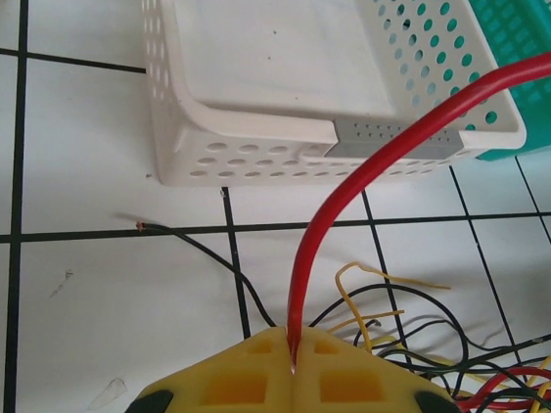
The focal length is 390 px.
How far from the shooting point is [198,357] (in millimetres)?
183

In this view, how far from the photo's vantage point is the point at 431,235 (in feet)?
0.91

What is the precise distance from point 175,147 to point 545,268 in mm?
324

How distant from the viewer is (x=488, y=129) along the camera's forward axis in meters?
0.24

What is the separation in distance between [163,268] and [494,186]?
290 millimetres

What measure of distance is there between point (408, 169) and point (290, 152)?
105 millimetres

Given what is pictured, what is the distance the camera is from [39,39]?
20.9cm

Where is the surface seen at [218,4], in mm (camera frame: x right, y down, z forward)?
(-40, -141, 271)

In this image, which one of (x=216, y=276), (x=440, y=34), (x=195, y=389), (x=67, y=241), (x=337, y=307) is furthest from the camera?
(x=440, y=34)

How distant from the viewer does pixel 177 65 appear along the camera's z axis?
0.14 m

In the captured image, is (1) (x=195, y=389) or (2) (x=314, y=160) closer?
(1) (x=195, y=389)

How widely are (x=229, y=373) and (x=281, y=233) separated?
6.14 inches

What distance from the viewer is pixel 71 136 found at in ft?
0.65

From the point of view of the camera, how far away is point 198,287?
7.68 inches

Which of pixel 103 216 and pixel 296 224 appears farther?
pixel 296 224

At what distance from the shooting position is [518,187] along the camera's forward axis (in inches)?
13.73

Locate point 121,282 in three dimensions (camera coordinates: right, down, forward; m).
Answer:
(-0.072, 0.035, 0.181)

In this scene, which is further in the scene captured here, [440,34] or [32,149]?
[440,34]

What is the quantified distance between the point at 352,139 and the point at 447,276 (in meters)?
0.16

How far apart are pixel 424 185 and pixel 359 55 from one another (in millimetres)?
119

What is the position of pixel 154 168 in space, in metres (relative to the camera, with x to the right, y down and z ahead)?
(-0.065, -0.020, 0.209)

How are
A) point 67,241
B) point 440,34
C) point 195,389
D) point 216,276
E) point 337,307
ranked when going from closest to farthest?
point 195,389, point 67,241, point 216,276, point 337,307, point 440,34

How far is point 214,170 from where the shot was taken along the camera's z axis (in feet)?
0.63
